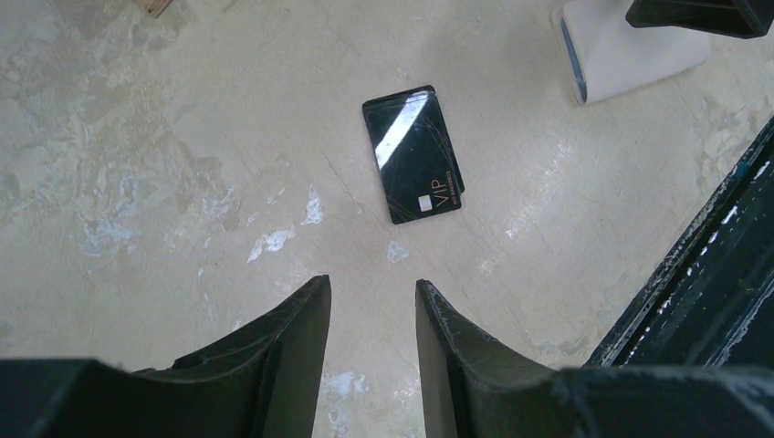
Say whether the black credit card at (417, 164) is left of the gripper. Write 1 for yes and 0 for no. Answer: 0
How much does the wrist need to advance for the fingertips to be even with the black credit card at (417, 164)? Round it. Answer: Looks like 14 cm.
